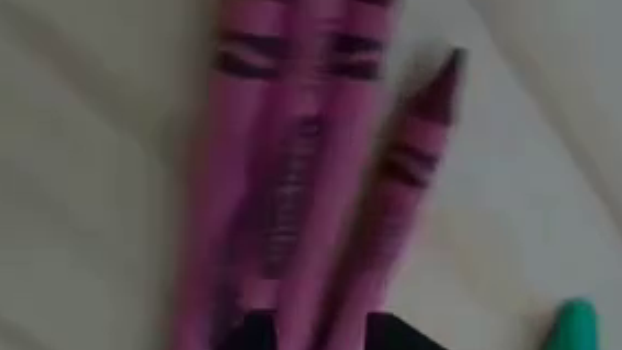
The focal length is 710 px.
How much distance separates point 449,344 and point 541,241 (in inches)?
1.15

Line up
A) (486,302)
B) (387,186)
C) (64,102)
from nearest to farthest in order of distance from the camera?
(64,102) < (387,186) < (486,302)

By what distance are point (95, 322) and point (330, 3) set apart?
0.066 meters

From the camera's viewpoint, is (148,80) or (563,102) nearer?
(148,80)

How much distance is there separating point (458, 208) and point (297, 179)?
40 mm

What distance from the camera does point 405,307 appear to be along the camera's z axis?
14.7 centimetres

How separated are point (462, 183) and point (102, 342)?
0.242ft

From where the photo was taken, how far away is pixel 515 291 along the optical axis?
15.7 centimetres

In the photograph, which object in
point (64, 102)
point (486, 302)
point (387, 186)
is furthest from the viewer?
point (486, 302)

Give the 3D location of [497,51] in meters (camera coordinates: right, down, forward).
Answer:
(0.033, -0.022, 0.133)

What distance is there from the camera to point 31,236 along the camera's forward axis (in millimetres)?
111

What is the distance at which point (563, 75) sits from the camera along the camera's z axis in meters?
0.141

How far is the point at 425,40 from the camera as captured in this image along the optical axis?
0.126 metres

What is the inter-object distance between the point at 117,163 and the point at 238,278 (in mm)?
28

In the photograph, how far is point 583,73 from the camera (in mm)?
143

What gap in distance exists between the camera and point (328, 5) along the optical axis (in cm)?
11.0

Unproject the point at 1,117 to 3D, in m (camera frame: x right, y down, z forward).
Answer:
(-0.046, -0.008, 0.103)

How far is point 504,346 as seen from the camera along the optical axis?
162mm

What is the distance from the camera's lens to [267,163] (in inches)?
4.51

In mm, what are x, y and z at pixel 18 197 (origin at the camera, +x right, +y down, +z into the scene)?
(-46, 3, 108)

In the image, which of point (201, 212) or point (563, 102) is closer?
point (201, 212)

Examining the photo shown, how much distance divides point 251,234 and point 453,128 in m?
0.044
